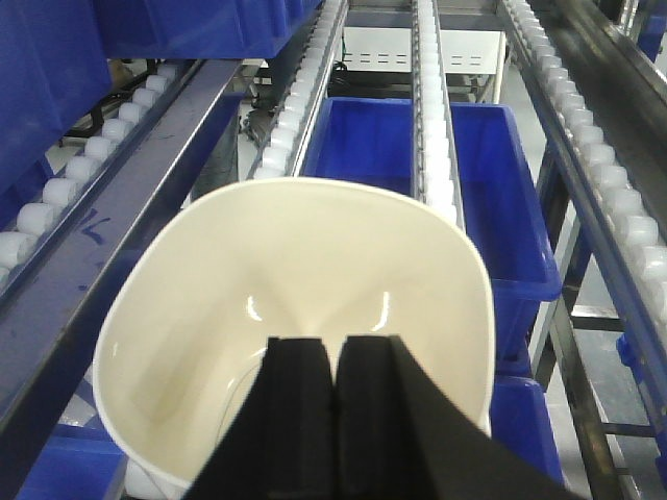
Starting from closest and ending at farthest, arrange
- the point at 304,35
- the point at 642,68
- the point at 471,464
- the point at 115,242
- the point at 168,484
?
the point at 471,464 < the point at 168,484 < the point at 115,242 < the point at 642,68 < the point at 304,35

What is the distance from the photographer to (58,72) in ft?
1.481

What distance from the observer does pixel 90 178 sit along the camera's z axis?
0.434 m

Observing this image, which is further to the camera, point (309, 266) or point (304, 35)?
point (304, 35)

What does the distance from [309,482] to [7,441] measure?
224 millimetres

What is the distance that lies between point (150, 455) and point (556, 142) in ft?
1.611

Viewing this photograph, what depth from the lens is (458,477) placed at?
0.216 feet

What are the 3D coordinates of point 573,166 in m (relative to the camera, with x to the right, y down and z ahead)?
(0.230, -0.063, 0.500)

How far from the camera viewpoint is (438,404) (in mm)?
84

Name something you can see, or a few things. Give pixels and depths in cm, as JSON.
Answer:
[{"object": "white bin", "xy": [302, 311], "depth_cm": 29.0}]

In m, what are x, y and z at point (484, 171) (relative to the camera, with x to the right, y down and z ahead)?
(0.288, -0.116, 0.995)

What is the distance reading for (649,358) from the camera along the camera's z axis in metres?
0.326

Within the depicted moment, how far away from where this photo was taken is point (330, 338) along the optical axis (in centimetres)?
28.9

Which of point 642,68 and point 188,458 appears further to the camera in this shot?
point 642,68

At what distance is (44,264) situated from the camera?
0.328m

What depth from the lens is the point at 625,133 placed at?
50.7 centimetres

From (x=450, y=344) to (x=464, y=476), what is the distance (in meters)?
0.176

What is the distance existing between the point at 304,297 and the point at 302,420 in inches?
8.06
